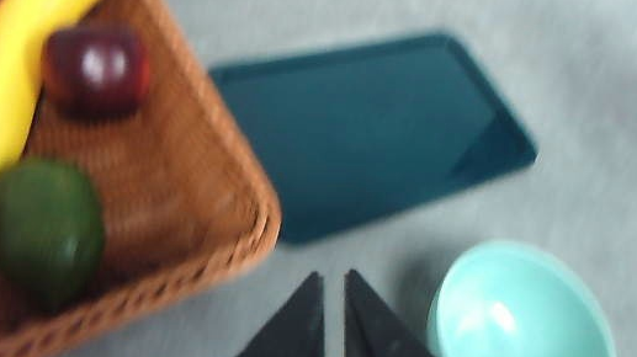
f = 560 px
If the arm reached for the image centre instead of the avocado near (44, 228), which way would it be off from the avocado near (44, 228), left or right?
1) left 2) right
2
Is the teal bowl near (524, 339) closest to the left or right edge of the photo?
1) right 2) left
1
